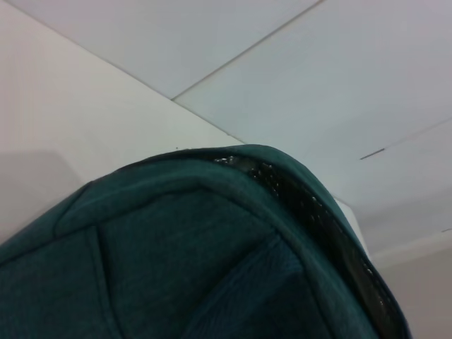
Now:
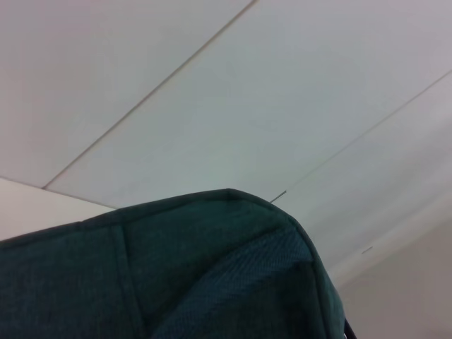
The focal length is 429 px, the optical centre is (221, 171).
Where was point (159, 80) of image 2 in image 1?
[297, 13]
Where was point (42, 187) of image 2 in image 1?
[171, 99]
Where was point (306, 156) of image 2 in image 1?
[417, 116]
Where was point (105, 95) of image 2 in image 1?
[245, 21]
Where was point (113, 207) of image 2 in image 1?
[222, 130]
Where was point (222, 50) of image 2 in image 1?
out of view
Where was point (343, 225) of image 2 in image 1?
[433, 197]
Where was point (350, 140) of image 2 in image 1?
out of view
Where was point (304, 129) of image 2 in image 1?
[422, 87]
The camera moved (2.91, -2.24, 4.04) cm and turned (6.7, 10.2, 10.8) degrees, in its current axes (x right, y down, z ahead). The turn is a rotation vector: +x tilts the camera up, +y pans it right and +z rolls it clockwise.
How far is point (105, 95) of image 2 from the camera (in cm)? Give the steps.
Match in image 1: (245, 21)
Lens distortion: small
Corrected for the turn = (245, 21) rotated by (-6.7, -10.2, -10.8) degrees = (146, 79)
Shift in x = 146 - 105 = 41 px
Pixels from centre = 146 - 221 = -75 px
Depth = (focal length * move right - pixels from centre * move ahead) / shift = (429 * 2.91 - (-75) * 4.04) / 41 = (1248.39 - (-303)) / 41 = 1551.39 / 41 = 37.8 cm
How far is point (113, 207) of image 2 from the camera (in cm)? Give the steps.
Match in image 1: (222, 130)
Lens distortion: small
Corrected for the turn = (222, 130) rotated by (-6.7, -10.2, -10.8) degrees = (142, 188)
Shift in x = 142 - 113 = 29 px
Pixels from centre = 142 - 221 = -79 px
Depth = (focal length * move right - pixels from centre * move ahead) / shift = (429 * 2.91 - (-79) * 4.04) / 29 = (1248.39 - (-319.16)) / 29 = 1567.55 / 29 = 54.1 cm
